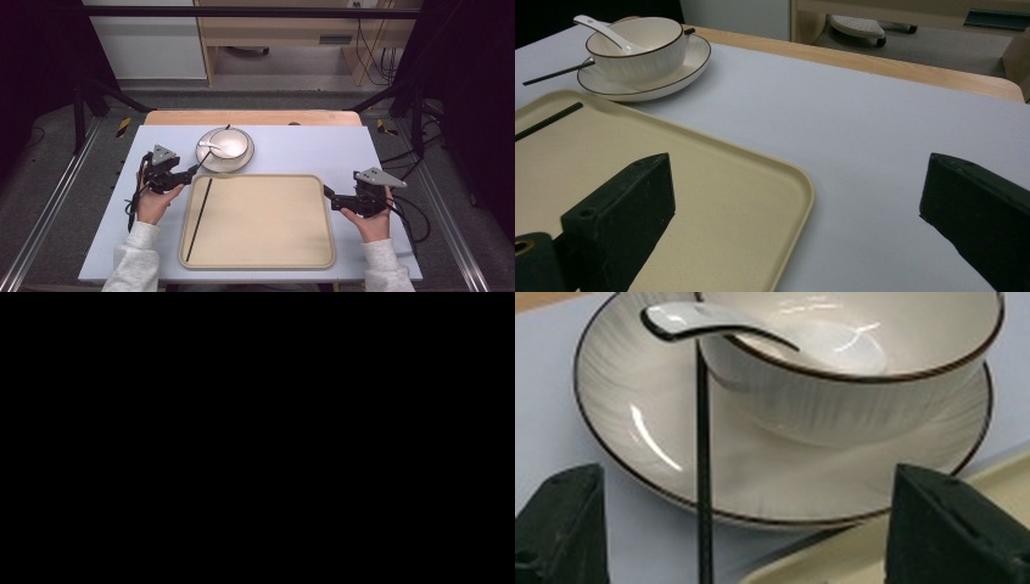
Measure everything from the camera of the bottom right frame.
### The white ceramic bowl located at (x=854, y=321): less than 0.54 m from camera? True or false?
True

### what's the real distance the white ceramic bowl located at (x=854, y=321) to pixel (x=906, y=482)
Approx. 0.181 m

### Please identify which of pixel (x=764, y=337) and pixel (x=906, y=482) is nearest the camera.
Pixel (x=906, y=482)

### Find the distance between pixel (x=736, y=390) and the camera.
Approx. 0.209 m

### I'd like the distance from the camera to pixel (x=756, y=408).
Approx. 0.208 m

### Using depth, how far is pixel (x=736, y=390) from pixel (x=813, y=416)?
Approx. 0.031 m

